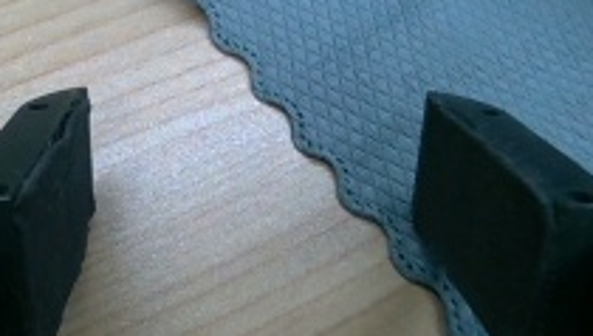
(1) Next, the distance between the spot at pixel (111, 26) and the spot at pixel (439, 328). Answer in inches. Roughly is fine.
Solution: around 3 in
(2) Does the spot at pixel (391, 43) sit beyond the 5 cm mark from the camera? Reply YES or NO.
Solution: YES
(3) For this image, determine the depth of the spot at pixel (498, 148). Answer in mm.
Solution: around 79 mm
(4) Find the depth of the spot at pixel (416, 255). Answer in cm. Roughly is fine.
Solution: around 11 cm
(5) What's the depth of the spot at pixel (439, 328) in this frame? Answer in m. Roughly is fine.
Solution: around 0.11 m
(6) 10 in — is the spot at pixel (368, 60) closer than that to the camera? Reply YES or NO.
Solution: YES
